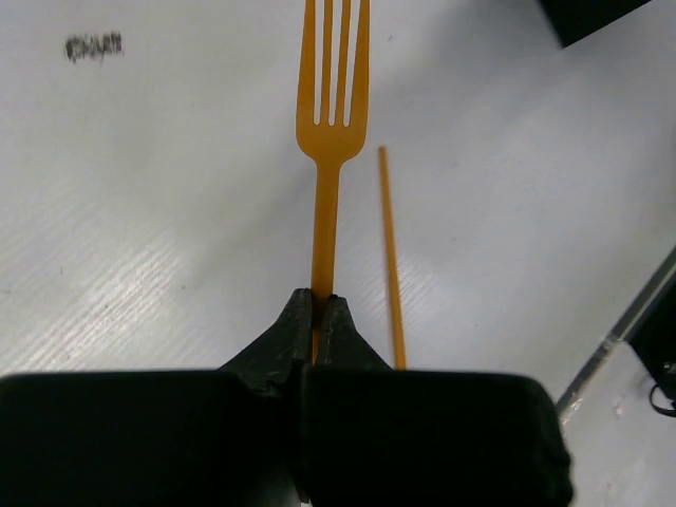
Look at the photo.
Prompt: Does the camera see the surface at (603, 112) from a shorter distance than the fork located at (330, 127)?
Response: no

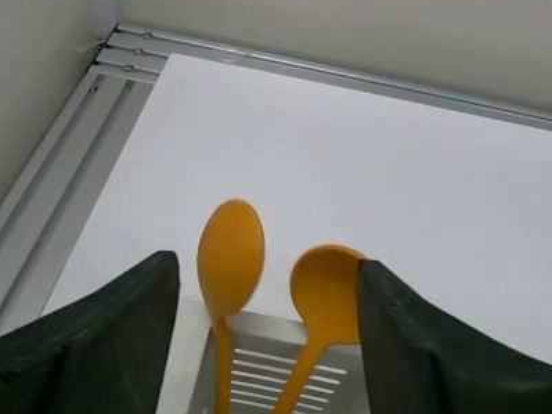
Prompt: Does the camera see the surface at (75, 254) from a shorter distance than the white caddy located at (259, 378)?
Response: no

